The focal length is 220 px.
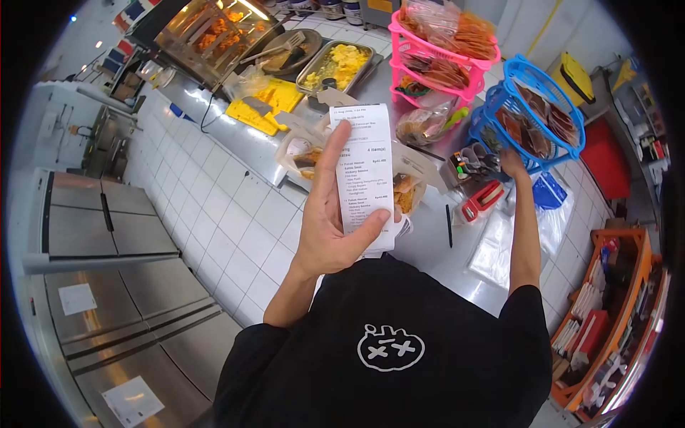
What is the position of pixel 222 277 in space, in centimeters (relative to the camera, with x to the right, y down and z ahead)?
(-111.1, 53.9, 176.5)

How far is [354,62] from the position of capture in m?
0.671

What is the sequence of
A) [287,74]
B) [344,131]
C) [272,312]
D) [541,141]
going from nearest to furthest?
[344,131] → [272,312] → [541,141] → [287,74]

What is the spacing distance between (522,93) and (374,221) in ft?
1.727

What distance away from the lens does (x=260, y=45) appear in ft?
2.402

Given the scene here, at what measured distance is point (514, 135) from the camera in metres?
0.432

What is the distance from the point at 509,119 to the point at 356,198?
57.9 centimetres

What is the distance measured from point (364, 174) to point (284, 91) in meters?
0.792

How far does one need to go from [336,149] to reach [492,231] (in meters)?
0.653

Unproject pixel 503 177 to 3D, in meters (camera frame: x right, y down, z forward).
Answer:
(0.589, -0.153, 0.626)

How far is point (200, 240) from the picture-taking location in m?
1.845

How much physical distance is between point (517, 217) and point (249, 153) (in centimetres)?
96.2

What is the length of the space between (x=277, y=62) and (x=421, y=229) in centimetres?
89.0

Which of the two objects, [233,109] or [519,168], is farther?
[233,109]

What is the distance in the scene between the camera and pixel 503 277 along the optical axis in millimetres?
575

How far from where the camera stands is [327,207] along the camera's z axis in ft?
0.682

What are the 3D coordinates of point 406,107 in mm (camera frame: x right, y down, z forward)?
(242, -419, 712)

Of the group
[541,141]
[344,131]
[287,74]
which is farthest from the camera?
[287,74]

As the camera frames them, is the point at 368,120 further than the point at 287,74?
No

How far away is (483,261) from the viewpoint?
0.594 meters

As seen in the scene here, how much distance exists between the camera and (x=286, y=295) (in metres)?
0.307

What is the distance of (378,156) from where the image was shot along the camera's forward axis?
0.204m

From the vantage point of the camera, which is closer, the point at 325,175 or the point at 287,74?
the point at 325,175
